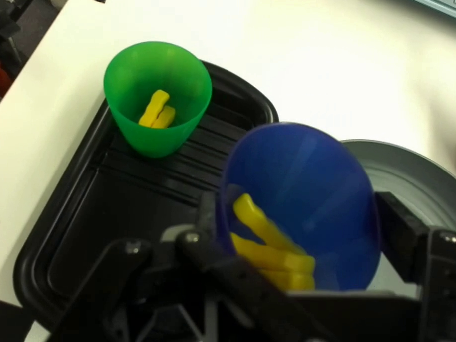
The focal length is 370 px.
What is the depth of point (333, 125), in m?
0.385
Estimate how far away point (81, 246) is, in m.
0.288
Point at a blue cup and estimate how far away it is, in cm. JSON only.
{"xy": [292, 166], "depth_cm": 18.4}
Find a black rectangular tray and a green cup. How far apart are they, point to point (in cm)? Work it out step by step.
Black rectangular tray: pixel (125, 194), depth ≈ 31.1 cm
Green cup: pixel (154, 66), depth ≈ 29.7 cm
Offset across the image ≈ 10.9 cm
Depth offset = 31.1 - 29.7 = 1.4 cm
Total distance = √(offset across the image² + depth offset²) = √(10.9² + 1.4²) = 11.0 cm
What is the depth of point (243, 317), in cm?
8.2
